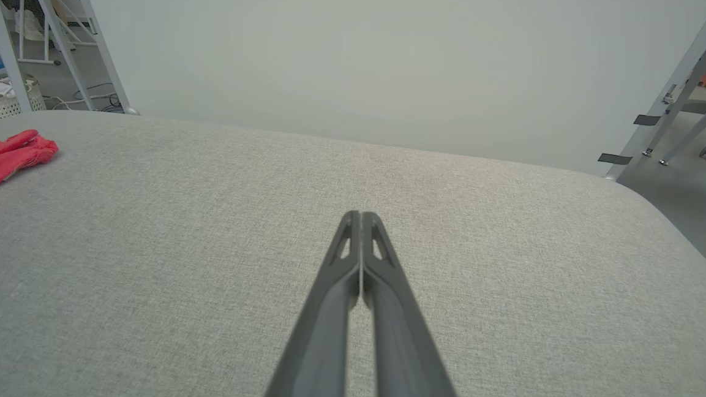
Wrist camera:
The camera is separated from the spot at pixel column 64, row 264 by 25 cm.
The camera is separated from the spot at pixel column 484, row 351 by 22 cm.
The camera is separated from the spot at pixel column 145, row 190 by 32 cm.
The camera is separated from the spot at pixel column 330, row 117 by 68 cm.
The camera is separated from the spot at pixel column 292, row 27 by 57 cm.
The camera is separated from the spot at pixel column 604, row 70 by 53 cm.
